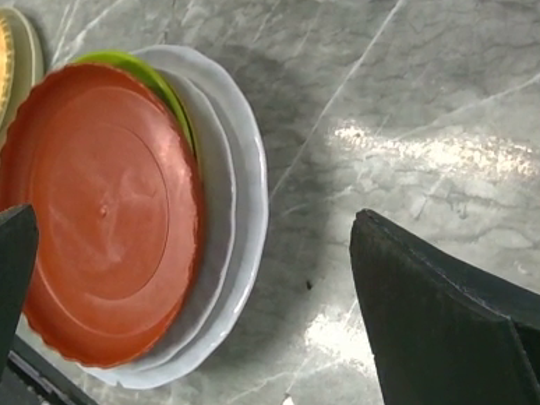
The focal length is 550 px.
For the white plate at (187, 63) versus the red plate at (96, 154) in the camera frame, the vertical direction is up.
If the white plate at (187, 63) were picked up and set down at the red plate at (96, 154), it would have traveled across the image to the left.
The answer for where the red plate at (96, 154) is vertically in the image relative to the lime green plate at (144, 71) is down.
The sideways direction that takes the gripper toward the lime green plate at (144, 71) is left.
